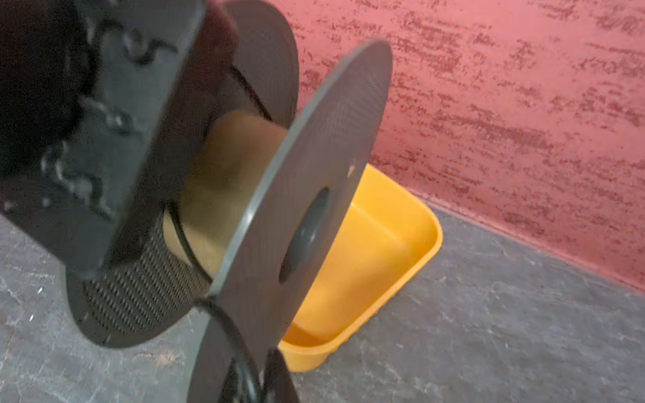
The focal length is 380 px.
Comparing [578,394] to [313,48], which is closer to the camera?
[578,394]

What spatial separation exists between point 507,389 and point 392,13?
0.388m

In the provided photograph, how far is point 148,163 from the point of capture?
78 millimetres

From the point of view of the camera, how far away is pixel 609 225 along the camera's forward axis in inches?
20.99

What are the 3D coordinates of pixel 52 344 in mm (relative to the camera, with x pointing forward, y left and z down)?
(343, 261, 130)

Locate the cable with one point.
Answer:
(247, 380)

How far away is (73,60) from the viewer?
2.94 inches

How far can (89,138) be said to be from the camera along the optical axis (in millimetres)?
79

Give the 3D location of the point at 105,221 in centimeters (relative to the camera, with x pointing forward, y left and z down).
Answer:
(7.8, 4.8, 0.4)

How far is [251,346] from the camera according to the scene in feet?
0.516

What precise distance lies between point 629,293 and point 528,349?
0.170 meters

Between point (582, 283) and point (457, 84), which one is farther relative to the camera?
point (582, 283)

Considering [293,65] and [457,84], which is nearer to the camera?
[293,65]

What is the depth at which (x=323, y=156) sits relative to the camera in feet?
0.495

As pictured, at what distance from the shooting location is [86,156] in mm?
80

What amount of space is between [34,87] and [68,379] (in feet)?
1.181

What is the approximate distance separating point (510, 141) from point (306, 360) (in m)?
0.349

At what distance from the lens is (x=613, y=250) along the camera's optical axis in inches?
21.73
